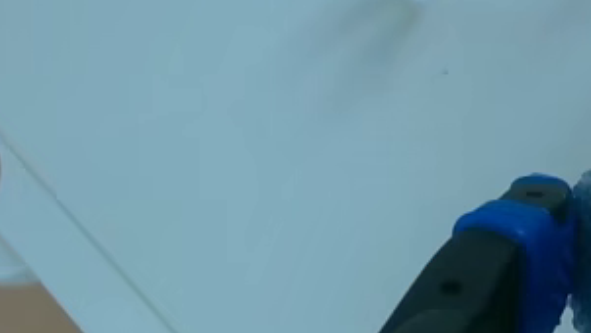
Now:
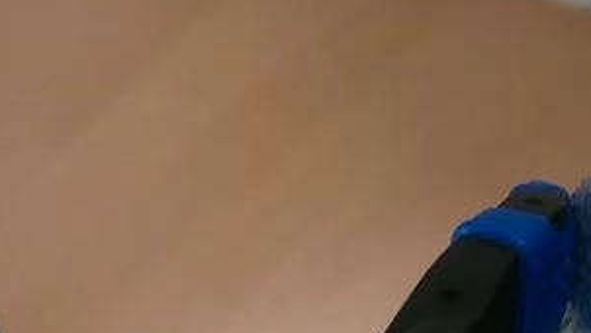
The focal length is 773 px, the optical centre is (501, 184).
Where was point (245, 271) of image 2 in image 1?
out of view
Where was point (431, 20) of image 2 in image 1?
out of view
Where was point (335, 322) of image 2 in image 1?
out of view
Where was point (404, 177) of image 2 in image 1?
out of view
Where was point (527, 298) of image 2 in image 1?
on the gripper
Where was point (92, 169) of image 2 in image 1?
out of view
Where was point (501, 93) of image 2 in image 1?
out of view
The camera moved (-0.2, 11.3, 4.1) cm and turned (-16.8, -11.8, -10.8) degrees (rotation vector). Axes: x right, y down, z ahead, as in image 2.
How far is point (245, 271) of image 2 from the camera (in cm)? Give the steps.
Match in image 1: out of view, so can't triangulate
Estimated depth ≈ 48.5 cm
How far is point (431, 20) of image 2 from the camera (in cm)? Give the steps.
Match in image 1: out of view, so can't triangulate
Estimated depth ≈ 44.5 cm
